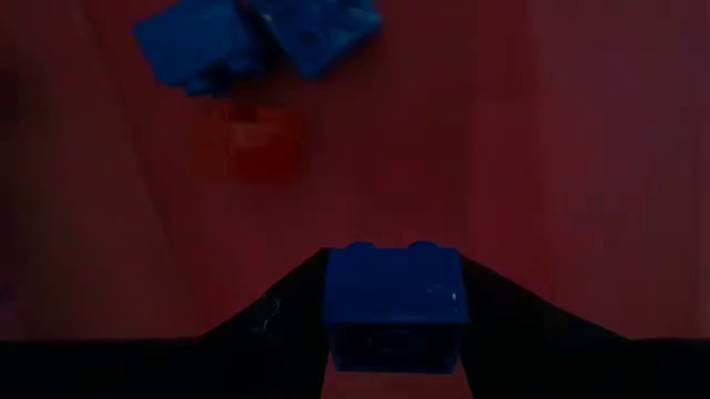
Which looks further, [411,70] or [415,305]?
[411,70]

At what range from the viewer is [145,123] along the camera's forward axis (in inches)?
5.77

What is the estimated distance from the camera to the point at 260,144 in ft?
0.393

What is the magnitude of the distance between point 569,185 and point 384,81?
0.087m

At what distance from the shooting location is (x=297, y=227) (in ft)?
0.512

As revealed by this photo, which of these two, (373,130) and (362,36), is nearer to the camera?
(362,36)

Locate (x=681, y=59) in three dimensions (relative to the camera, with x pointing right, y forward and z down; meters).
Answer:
(0.121, 0.133, -0.053)

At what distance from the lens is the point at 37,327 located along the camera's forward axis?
0.176 m

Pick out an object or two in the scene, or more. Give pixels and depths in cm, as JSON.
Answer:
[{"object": "small blue brick", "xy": [394, 299], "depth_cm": 7.5}]

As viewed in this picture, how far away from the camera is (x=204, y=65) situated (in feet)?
0.360

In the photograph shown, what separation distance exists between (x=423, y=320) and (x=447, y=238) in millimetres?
87

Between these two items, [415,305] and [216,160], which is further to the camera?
[216,160]

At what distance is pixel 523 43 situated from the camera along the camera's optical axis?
0.440 ft

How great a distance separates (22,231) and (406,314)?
18.6 centimetres

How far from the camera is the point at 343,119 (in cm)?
14.4

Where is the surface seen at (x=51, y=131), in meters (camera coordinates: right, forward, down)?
(-0.129, 0.149, -0.029)

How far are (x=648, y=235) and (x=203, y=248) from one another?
0.194 meters

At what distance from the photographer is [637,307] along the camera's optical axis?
160 mm
